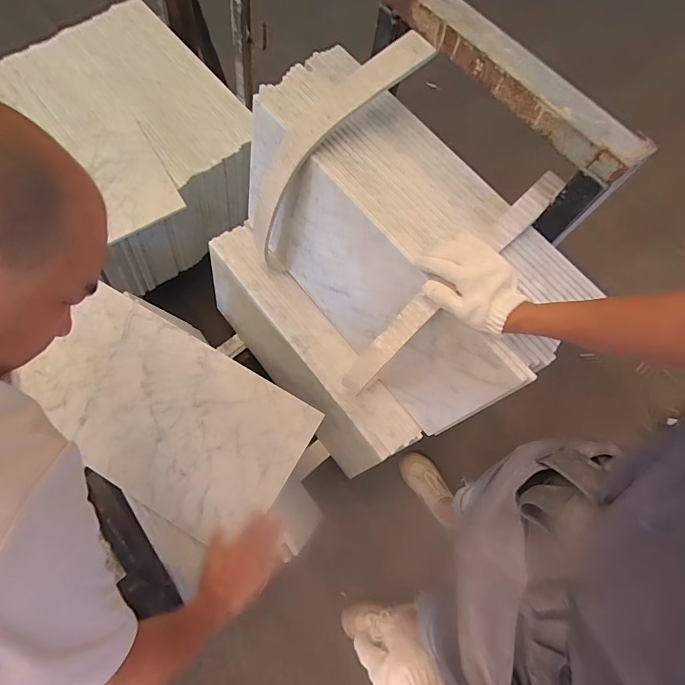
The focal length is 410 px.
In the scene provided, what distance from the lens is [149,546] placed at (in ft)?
2.432

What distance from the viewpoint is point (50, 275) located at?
35.7 centimetres

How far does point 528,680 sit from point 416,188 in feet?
1.920

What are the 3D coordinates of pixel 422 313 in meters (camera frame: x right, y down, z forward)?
(0.112, -0.040, 0.573)

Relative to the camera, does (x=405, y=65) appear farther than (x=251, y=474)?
No

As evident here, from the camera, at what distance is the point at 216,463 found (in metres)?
0.767

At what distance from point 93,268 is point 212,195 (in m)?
0.738

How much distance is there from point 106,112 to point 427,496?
1335 millimetres

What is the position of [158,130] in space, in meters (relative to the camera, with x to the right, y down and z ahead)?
(-0.471, -0.544, 1.050)

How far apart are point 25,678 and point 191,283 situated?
1125mm

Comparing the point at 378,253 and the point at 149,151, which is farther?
the point at 149,151

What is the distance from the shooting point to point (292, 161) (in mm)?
640

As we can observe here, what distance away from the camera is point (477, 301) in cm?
52.1

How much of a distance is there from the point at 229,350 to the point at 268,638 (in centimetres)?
79.0

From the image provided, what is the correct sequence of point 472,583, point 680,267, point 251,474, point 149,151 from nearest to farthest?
point 472,583, point 251,474, point 149,151, point 680,267

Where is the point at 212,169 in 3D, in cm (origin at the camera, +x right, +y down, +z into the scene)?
(-32.0, -42.5, 100.6)

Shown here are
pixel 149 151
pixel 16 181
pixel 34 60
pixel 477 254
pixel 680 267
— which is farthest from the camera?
pixel 680 267

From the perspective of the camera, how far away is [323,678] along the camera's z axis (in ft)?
3.632

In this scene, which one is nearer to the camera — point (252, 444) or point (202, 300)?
point (252, 444)

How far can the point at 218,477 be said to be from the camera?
29.91 inches

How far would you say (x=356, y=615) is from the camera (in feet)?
3.454

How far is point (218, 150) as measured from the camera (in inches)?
40.06

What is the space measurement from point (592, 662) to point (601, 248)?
73.82 inches
